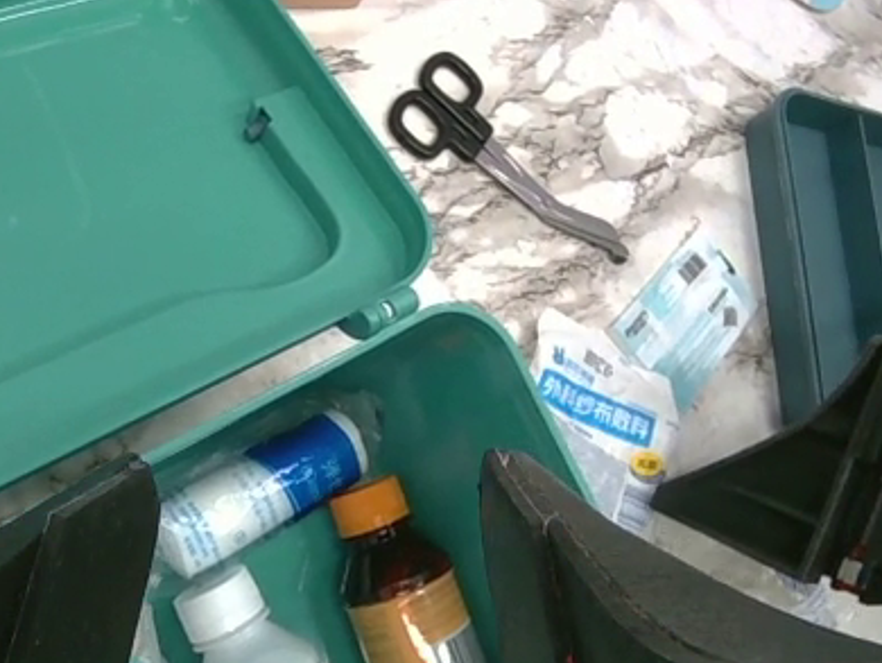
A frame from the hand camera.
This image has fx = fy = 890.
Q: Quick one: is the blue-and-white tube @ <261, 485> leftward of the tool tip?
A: yes
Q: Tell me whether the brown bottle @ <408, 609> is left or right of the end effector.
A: Horizontally, the brown bottle @ <408, 609> is offset from the gripper to the right.
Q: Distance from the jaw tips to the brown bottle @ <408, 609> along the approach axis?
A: The brown bottle @ <408, 609> lies ahead of the gripper tips, along the gripper axis, by 5.5 centimeters.
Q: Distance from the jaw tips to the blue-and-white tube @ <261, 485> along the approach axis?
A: The gripper's remaining advance to be level with the blue-and-white tube @ <261, 485> is 9.0 centimeters.
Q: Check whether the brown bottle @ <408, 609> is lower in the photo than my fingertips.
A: Yes.
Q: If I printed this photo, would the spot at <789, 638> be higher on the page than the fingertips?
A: No.
